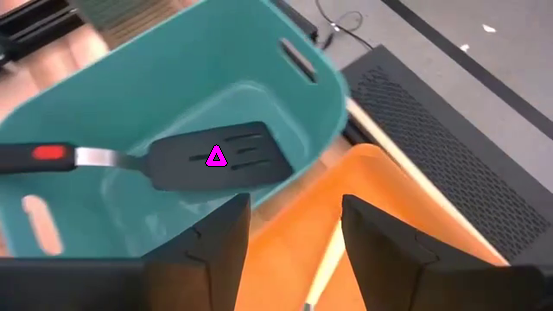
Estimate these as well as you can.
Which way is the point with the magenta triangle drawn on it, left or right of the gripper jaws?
left
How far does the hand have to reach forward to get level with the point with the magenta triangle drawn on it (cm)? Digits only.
19.4
